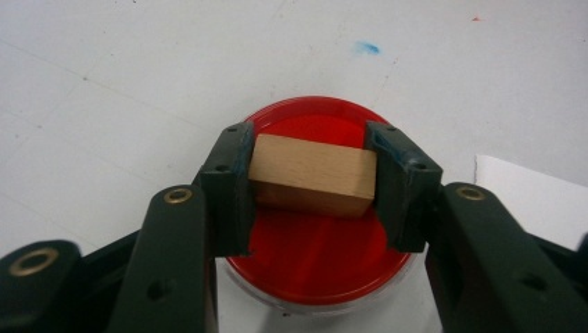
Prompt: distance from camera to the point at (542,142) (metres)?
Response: 0.125 metres

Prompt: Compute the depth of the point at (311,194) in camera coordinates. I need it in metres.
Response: 0.082 metres

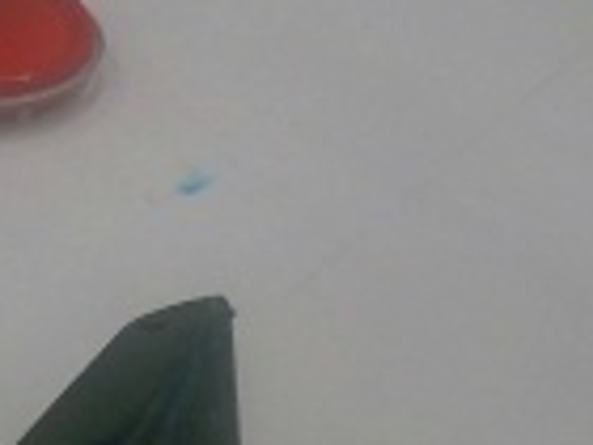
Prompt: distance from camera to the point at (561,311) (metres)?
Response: 0.255 metres

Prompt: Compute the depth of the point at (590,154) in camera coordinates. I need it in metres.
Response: 0.325 metres

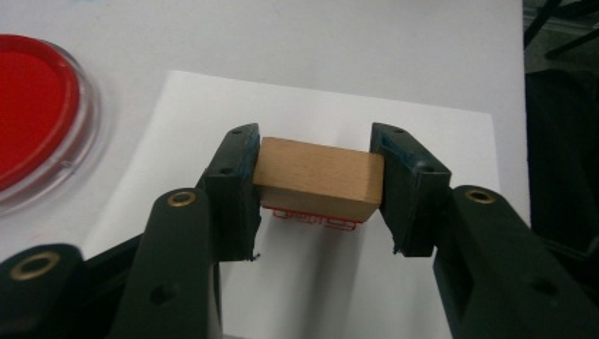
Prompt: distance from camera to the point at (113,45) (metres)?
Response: 0.149 metres

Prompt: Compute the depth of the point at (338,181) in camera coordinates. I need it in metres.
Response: 0.088 metres

